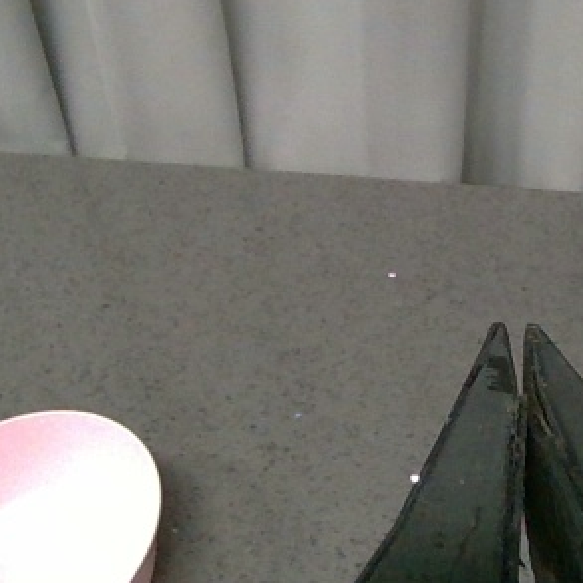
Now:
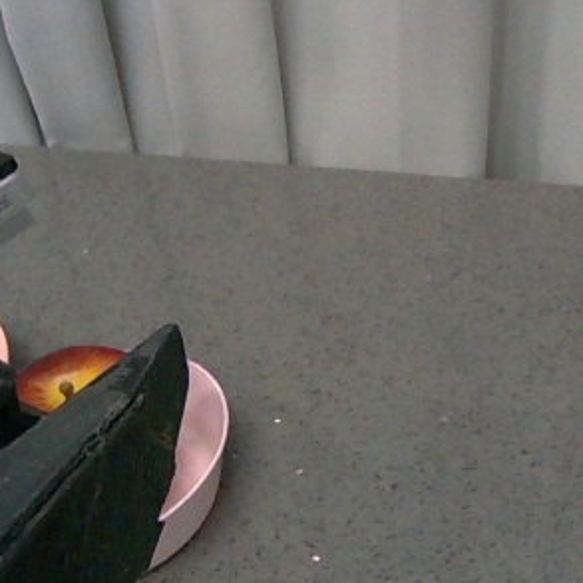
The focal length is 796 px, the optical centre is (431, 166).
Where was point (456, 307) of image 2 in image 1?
[430, 339]
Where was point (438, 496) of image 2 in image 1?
hidden
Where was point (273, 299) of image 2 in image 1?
[223, 331]
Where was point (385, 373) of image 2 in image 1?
[349, 421]
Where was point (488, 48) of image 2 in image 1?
[464, 42]
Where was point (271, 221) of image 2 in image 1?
[223, 237]
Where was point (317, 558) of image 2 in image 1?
out of view
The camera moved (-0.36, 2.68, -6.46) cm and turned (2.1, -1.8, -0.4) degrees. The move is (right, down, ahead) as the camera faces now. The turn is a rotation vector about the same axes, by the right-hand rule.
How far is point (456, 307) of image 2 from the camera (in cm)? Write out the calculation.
Match in image 1: (430, 339)
Lens distortion: small
Corrected for the turn = (430, 339) rotated by (-2.1, 1.8, 0.4) degrees = (454, 370)
Disparity in y = 370 − 307 = 63 px
Pixels from centre = 370 − 166 = 204 px
Depth = (focal length × move down − pixels from centre × move ahead) ÷ disparity = (796 × 2.68 − 204 × (-6.46)) ÷ 63 = (2133.28 − (-1317.84)) ÷ 63 = 3451.12 ÷ 63 = 54.8 cm
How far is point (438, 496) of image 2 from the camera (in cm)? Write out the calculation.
Match in image 1: hidden, so can't triangulate
Depth by eye ≈ 42.0 cm
